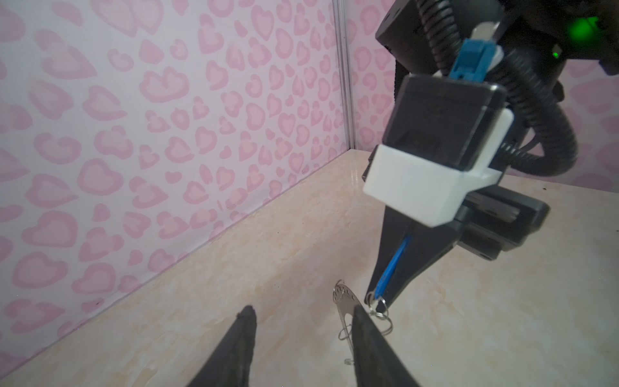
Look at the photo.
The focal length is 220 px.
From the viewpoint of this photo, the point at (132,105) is 0.462 metres away.
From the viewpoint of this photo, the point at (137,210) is 0.505 metres away.
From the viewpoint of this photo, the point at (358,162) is 0.798 metres away.
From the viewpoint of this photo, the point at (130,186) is 0.488 metres away.
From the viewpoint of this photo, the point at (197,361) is 0.350 metres away.
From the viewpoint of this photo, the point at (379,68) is 0.742 metres away.
